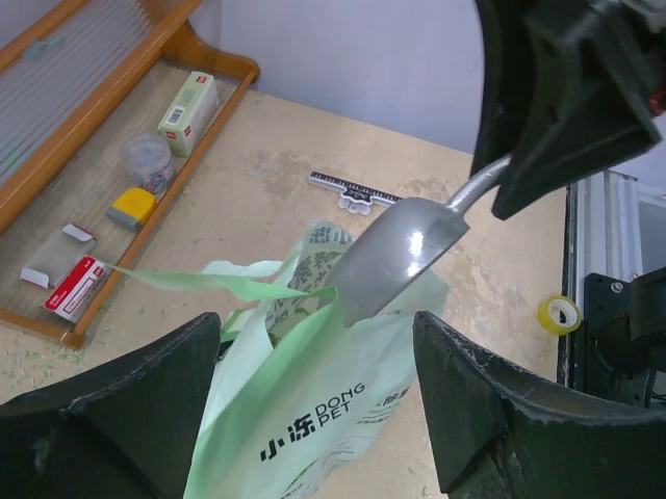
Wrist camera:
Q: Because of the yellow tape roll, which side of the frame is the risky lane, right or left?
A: right
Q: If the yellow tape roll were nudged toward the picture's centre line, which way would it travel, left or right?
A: left
